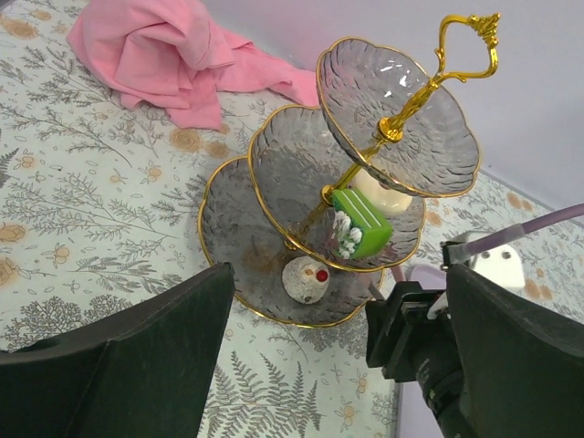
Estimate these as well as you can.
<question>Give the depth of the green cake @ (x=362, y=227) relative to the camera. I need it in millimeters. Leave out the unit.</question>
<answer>351</answer>
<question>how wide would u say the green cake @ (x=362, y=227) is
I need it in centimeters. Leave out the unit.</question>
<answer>5.1</answer>
